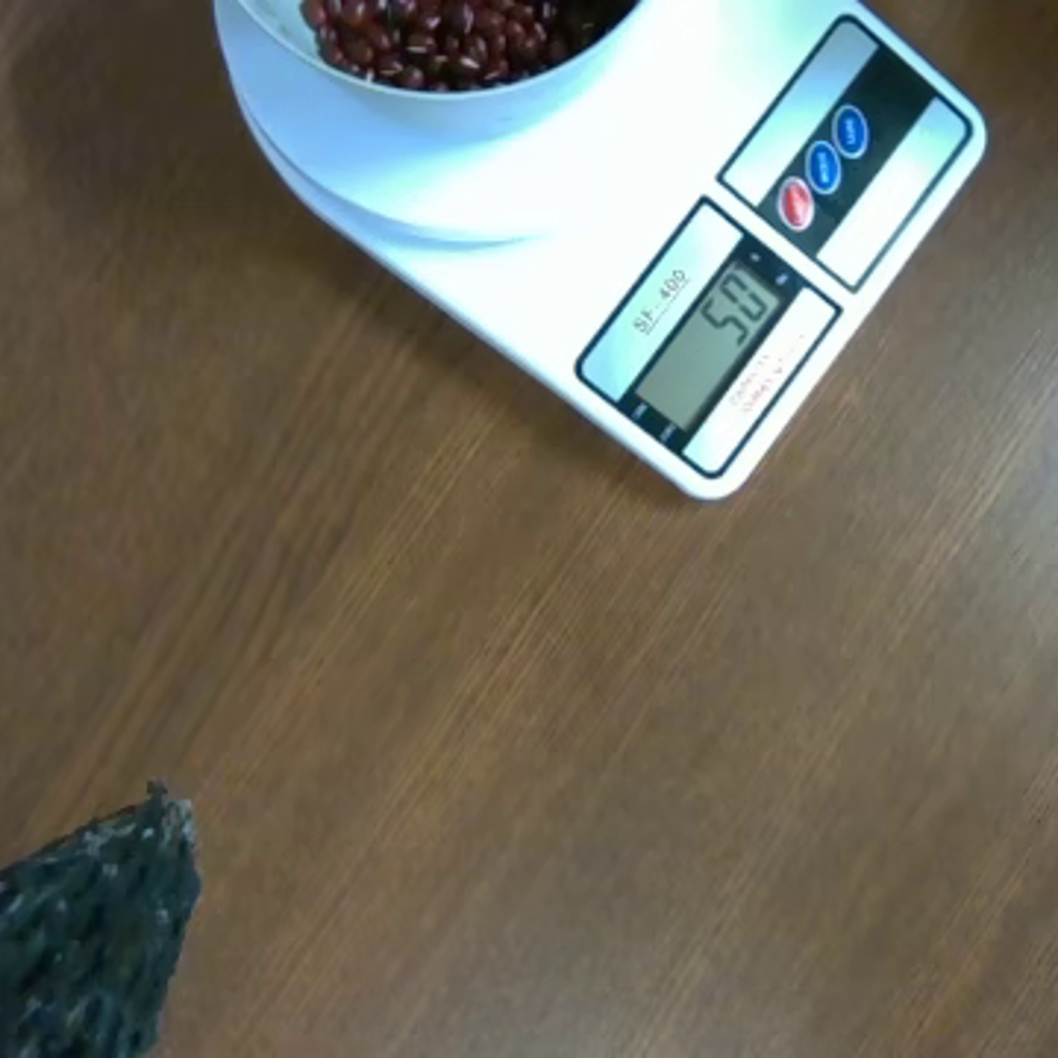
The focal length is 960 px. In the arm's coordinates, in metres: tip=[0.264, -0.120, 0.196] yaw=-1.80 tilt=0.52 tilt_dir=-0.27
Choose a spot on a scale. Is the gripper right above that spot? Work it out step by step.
Scale: at (662, 239)
Spot straight below the gripper: (634, 676)
Error right in the picture ≈ 0.008 m
Error up in the picture ≈ 0.133 m
Picture right, in the arm's axes = (cos(yaw), sin(yaw)) = (cos(-1.80), sin(-1.80)) = (-0.227, -0.974)
Picture up, in the arm's axes = (-sin(yaw), cos(yaw)) = (0.974, -0.227)
Move = error right · picture right + error up · picture up = 0.008 · (-0.227, -0.974) + 0.133 · (0.974, -0.227) = (0.128, -0.038) m
Goal = tip + move = (0.264, -0.120) + (0.128, -0.038) = (0.392, -0.158) m
Distance to move = √(0.128² + (-0.038)²) = 0.134 m
Lined up (within 0.02 m)? 0.134 ≥ 0.02, so no
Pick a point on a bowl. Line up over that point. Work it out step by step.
Bowl: at (486, 113)
Spot straight below the gripper: (634, 676)
Error right in the picture ≈ -0.039 m
Error up in the picture ≈ 0.148 m
Picture right, in the arm's axes = (cos(yaw), sin(yaw)) = (cos(-1.80), sin(-1.80)) = (-0.227, -0.974)
Picture up, in the arm's axes = (-sin(yaw), cos(yaw)) = (0.974, -0.227)
Move = error right · picture right + error up · picture up = -0.039 · (-0.227, -0.974) + 0.148 · (0.974, -0.227) = (0.153, 0.004) m
Goal = tip + move = (0.264, -0.120) + (0.153, 0.004) = (0.417, -0.116) m
Distance to move = √(0.153² + 0.004²) = 0.153 m
Lined up to begin with (within 0.02 m)? 0.153 ≥ 0.02, so no
